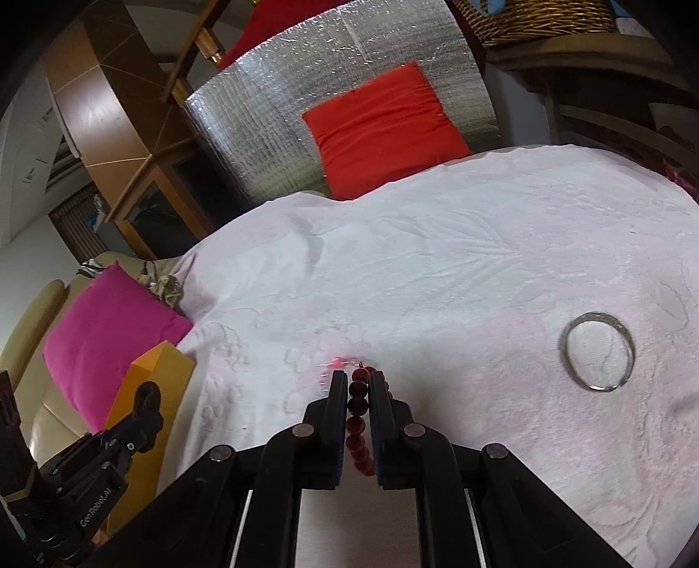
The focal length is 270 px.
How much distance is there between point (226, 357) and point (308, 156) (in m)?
0.788

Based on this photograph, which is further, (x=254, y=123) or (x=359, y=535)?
(x=254, y=123)

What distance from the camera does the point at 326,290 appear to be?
333 millimetres

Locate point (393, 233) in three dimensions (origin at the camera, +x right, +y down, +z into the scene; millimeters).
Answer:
(54, -103, 357)

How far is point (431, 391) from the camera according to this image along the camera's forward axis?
0.177m

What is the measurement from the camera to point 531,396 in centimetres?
13.8

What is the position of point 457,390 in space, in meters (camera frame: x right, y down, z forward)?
(0.071, 0.057, 0.168)

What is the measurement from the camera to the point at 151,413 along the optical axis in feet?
0.478

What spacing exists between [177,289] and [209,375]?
1.286 ft

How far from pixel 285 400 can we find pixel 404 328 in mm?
130

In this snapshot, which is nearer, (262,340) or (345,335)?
(345,335)

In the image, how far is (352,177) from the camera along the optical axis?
0.648 meters

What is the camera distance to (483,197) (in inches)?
12.64

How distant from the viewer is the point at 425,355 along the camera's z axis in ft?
0.653

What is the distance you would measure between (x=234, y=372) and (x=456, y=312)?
0.864ft

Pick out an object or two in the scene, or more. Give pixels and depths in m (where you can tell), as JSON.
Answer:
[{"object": "red bead bracelet", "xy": [357, 420]}, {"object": "orange tray", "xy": [154, 376], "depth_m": 0.291}]

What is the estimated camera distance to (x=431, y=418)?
163 millimetres

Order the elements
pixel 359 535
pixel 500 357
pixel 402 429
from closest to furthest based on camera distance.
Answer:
pixel 402 429 < pixel 359 535 < pixel 500 357
